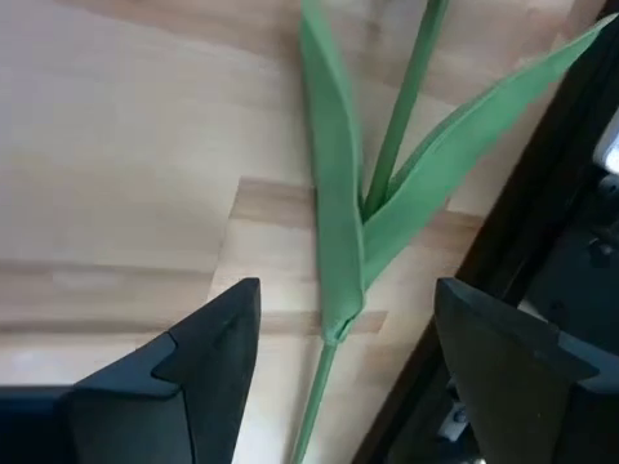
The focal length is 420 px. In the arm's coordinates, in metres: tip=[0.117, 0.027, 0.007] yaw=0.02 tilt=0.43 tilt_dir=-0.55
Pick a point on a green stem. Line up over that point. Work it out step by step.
Green stem: at (386, 165)
Spot straight below the gripper: (343, 275)
Offset right in the image ~ 0.013 m
Offset up in the image ~ 0.029 m
Image right, in the arm's axes = (cos(yaw), sin(yaw)) = (cos(0.02), sin(0.02)) = (1.000, 0.020)
Image up, in the arm's axes = (-sin(yaw), cos(yaw)) = (-0.020, 1.000)
Move = offset right * image right + offset up * image up = 0.013 * (1.000, 0.020) + 0.029 * (-0.020, 1.000) = (0.012, 0.029) m
New position = tip + move = (0.117, 0.027) + (0.012, 0.029) = (0.129, 0.056) m
Distance to move = sqrt(0.012**2 + 0.029**2) = 0.031 m
Lined up already (within 0.02 m)? 0.031 >= 0.02, so no
